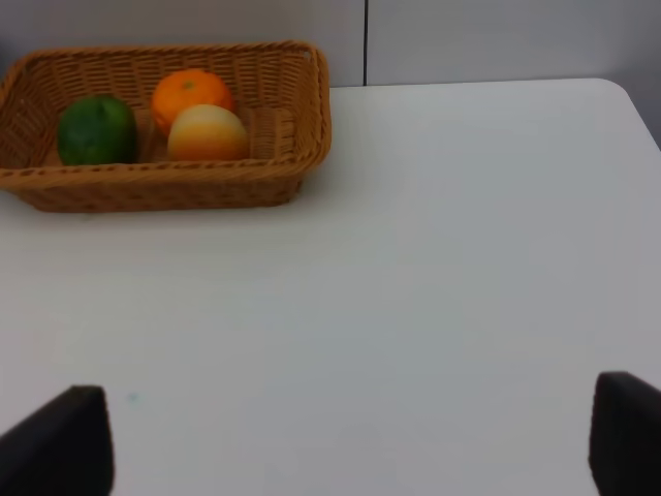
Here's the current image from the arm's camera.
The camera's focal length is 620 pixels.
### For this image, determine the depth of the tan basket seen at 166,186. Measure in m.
Roughly 0.507m.

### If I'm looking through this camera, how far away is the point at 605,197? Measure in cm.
Roughly 54.9cm.

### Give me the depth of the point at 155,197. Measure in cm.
Roughly 52.8cm.

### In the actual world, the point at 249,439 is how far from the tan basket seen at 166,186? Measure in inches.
Roughly 8.6in.

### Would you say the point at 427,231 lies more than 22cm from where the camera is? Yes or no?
Yes.

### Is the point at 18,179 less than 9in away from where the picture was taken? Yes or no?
No.

